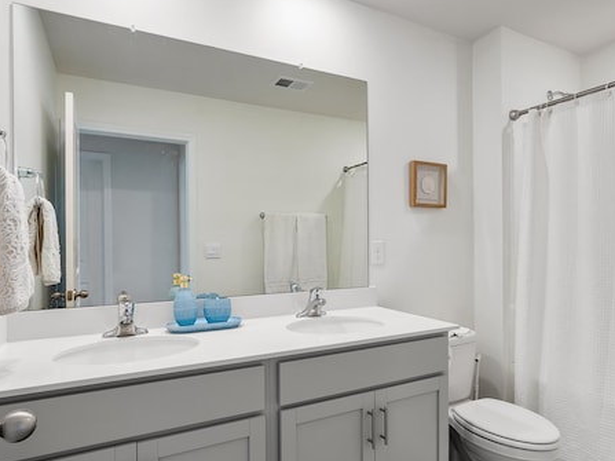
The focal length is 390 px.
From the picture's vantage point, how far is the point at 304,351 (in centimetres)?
126

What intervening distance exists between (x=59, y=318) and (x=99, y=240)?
1.03 ft

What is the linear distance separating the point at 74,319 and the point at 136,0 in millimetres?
1257

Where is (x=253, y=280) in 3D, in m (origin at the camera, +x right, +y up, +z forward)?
(-0.24, -0.23, 1.80)

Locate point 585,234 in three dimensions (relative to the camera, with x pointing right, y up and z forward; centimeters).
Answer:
(141, -2, 193)

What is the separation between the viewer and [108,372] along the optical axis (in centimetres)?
103

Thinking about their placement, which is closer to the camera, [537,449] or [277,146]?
[537,449]

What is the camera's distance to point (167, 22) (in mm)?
1688

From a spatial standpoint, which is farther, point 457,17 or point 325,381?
point 457,17

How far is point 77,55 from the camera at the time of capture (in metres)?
1.56

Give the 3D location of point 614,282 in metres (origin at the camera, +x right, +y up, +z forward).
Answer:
(1.47, -0.25, 1.81)

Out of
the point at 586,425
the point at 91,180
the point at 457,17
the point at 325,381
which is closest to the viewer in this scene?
the point at 325,381

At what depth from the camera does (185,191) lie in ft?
5.55

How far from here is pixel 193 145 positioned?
1717 millimetres

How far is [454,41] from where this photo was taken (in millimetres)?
2414

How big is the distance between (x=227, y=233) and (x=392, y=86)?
122cm

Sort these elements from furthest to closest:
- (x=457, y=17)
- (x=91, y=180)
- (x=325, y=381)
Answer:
(x=457, y=17) > (x=91, y=180) > (x=325, y=381)

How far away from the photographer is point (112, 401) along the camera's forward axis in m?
1.02

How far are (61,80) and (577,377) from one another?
266 cm

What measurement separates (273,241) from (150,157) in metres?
0.63

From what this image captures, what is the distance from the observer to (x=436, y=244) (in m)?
2.27

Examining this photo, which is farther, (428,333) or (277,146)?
(277,146)

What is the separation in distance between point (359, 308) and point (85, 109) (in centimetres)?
147
